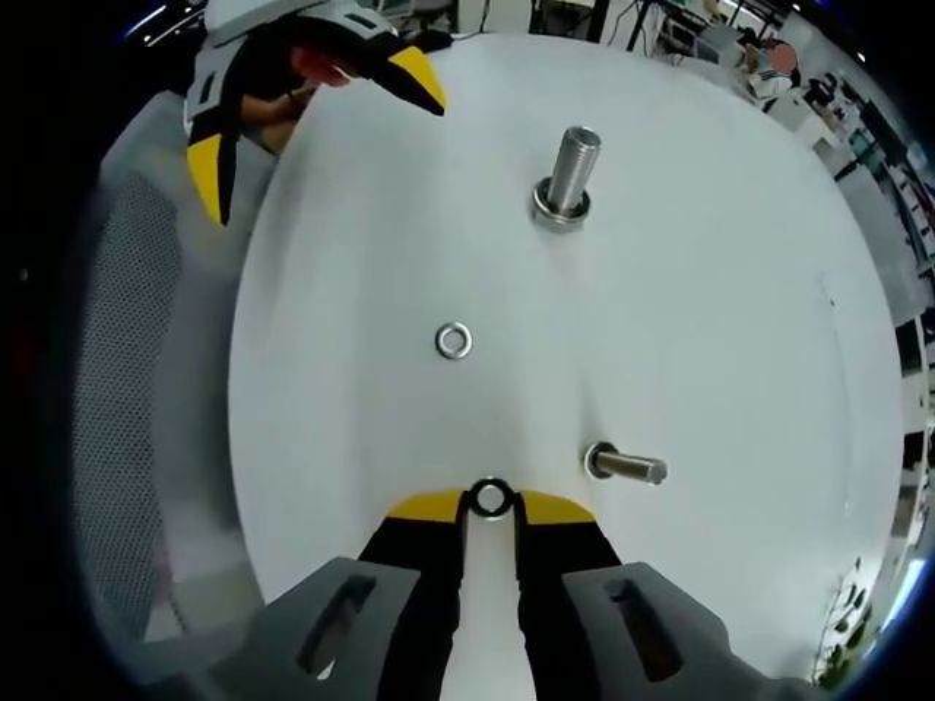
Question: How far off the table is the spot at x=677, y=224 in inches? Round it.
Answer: 0

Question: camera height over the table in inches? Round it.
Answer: 6

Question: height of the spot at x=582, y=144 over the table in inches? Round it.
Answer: 3

